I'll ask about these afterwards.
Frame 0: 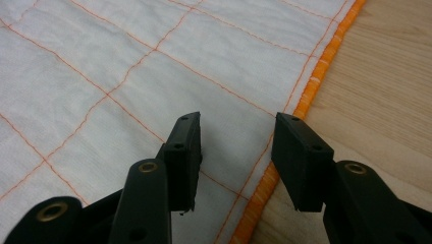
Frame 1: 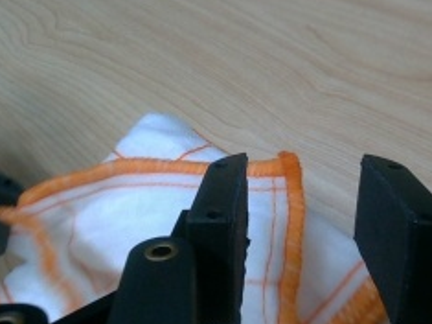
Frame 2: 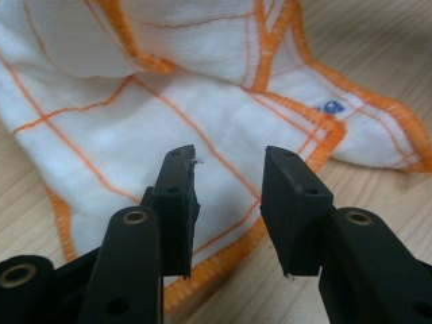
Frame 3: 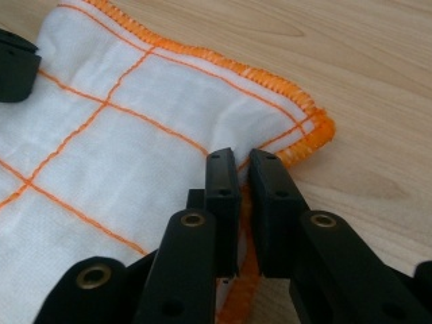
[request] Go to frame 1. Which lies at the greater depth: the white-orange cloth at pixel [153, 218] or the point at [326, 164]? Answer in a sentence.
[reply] Of the white-orange cloth at pixel [153, 218] and the point at [326, 164], the more distant from the viewpoint is the point at [326, 164].
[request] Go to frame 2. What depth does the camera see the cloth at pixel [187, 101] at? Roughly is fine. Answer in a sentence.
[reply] The cloth at pixel [187, 101] is at a depth of 0.15 meters.
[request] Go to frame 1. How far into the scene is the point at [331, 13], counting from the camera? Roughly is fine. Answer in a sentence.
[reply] The range from the camera to the point at [331, 13] is 0.28 meters.
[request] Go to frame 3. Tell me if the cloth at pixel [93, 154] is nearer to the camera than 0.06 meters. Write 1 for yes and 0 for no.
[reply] 0
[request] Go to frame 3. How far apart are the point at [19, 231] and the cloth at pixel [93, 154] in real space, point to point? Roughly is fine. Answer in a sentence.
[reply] Going straight from the point at [19, 231] to the cloth at pixel [93, 154] covers 0.03 meters.
